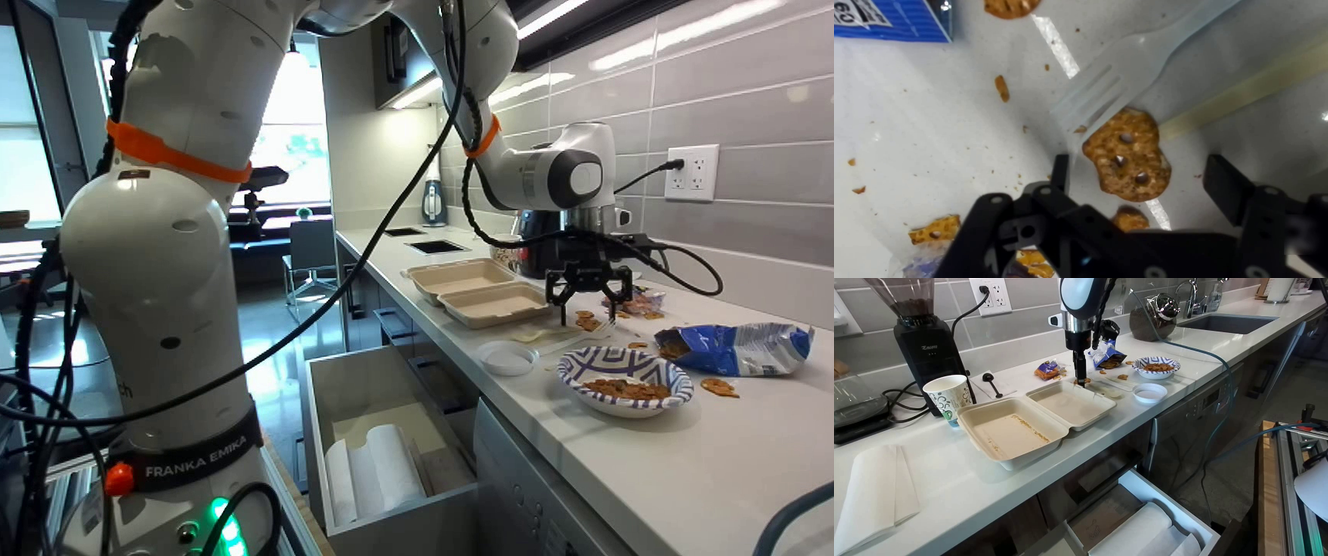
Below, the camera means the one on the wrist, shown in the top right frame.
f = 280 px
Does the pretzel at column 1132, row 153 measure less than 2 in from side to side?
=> Yes.
